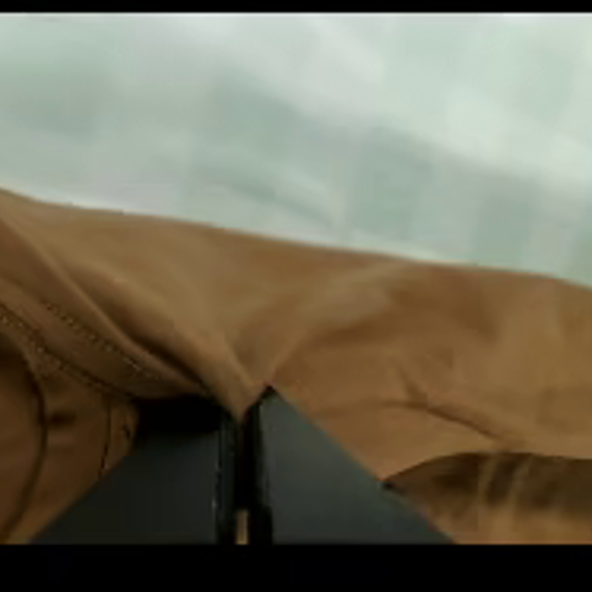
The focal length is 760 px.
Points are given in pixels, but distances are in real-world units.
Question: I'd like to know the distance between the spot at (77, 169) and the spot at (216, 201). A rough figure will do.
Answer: Around 6 centimetres, point to point.

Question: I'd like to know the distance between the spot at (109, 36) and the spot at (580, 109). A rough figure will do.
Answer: Around 26 centimetres, point to point.

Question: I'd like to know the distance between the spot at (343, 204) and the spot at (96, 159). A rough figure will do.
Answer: Around 11 centimetres, point to point.

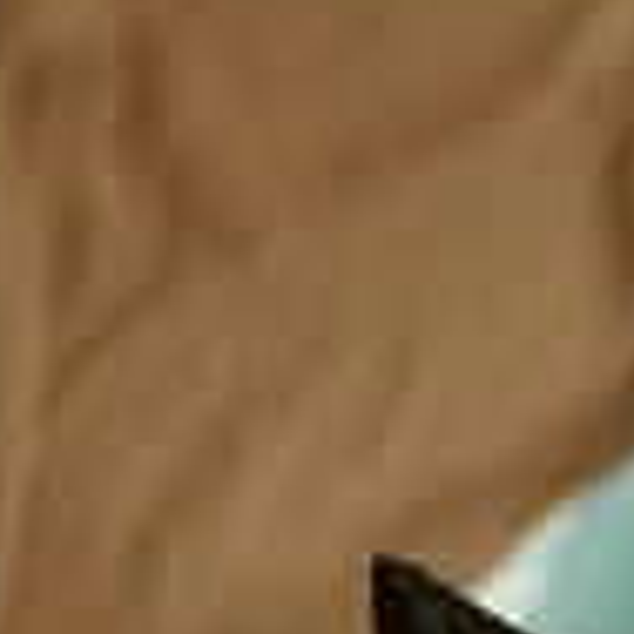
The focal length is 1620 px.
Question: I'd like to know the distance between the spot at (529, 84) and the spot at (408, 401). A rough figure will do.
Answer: Around 9 centimetres, point to point.

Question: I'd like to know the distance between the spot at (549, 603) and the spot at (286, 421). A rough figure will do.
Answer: Around 18 centimetres, point to point.

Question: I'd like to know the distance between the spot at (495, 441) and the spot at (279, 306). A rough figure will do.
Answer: Around 12 centimetres, point to point.

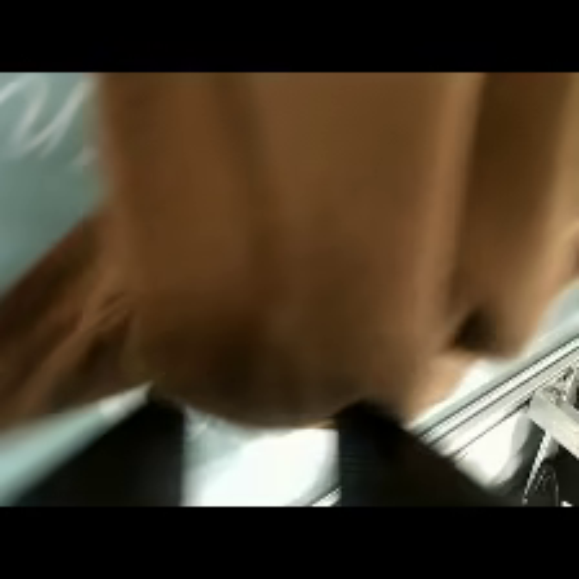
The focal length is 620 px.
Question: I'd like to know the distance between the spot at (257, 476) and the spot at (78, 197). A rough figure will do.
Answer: Around 15 centimetres, point to point.

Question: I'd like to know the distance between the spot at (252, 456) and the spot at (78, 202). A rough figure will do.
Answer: Around 13 centimetres, point to point.

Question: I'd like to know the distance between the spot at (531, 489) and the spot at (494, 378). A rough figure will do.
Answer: Around 21 centimetres, point to point.

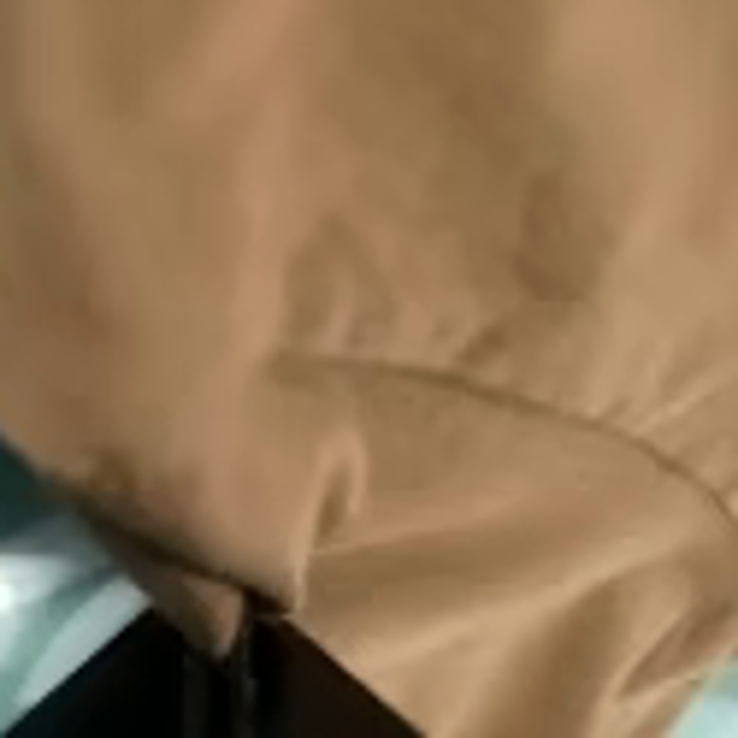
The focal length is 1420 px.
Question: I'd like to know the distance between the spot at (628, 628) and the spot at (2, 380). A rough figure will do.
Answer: Around 15 centimetres, point to point.

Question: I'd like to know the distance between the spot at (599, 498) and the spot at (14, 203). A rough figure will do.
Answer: Around 13 centimetres, point to point.

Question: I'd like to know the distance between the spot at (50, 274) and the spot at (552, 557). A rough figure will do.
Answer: Around 11 centimetres, point to point.

